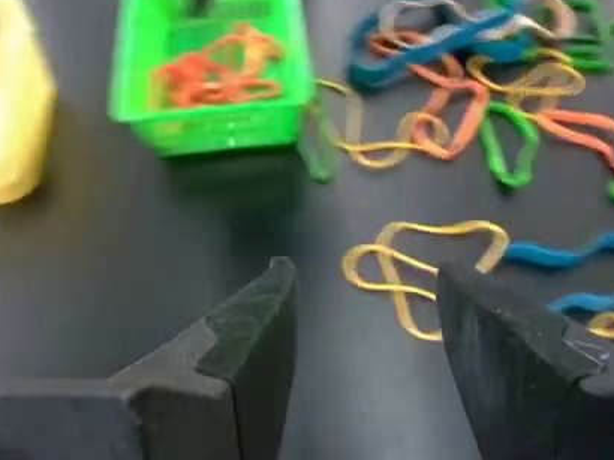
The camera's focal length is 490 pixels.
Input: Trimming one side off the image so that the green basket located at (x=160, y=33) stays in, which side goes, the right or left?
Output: right
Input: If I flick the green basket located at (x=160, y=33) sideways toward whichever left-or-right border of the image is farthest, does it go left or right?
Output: right
